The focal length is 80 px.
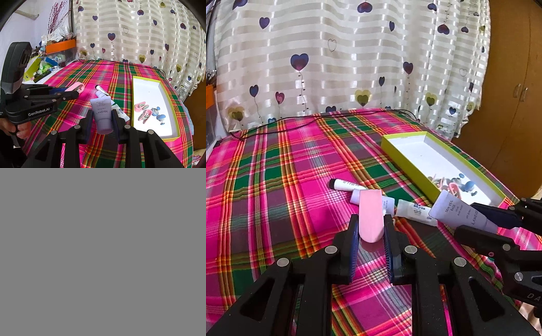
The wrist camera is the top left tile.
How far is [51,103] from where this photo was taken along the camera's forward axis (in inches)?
3.67

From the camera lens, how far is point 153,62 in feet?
1.814

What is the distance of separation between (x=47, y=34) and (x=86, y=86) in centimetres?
75.8

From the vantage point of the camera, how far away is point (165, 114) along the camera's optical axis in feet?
0.665

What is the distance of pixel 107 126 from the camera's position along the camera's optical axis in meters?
0.102

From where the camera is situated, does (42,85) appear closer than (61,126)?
Yes

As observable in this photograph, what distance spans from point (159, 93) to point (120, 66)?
32.2 cm

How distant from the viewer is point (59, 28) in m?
0.502

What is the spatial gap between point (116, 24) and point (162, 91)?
54.6 cm

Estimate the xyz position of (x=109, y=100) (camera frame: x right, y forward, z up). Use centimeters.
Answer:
(1.1, 12.8, -1.5)

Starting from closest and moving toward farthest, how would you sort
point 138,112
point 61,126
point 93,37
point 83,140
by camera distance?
point 83,140 → point 61,126 → point 138,112 → point 93,37

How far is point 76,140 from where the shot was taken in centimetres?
6.1

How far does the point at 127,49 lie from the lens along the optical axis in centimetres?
55.0

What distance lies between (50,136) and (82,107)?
0.650 ft

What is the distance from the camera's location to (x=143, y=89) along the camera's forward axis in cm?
31.2

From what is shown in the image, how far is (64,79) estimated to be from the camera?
0.408 metres

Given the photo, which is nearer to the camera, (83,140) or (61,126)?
(83,140)

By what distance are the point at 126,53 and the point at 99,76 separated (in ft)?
1.148

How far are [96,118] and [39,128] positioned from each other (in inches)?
8.88

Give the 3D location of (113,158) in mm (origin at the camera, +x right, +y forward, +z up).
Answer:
(26, 129, -150)

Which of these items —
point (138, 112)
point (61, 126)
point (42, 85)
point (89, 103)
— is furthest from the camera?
point (89, 103)

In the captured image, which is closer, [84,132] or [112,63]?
[84,132]

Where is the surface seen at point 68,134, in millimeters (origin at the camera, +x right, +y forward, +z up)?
(-33, 64, -43)
